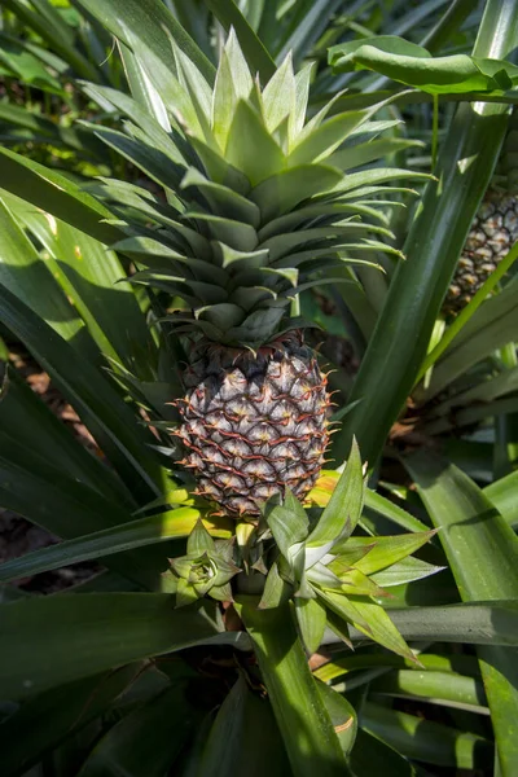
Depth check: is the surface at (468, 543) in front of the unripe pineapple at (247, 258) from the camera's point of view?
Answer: No.
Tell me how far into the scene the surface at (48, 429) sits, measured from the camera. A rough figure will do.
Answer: Approx. 79 centimetres.
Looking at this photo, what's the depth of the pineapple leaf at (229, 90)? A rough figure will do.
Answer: Approx. 57 centimetres.
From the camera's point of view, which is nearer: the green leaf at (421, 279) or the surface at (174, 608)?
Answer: The surface at (174, 608).
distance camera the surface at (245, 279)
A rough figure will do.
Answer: Approx. 63 centimetres.
